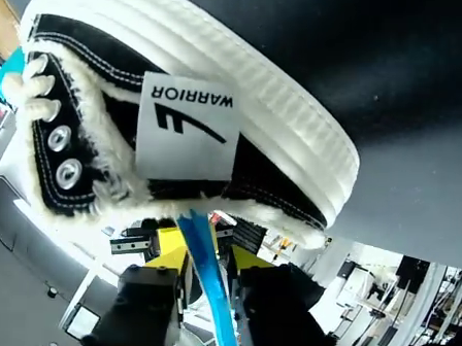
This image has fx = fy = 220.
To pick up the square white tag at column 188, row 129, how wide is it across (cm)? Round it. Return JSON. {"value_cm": 4}
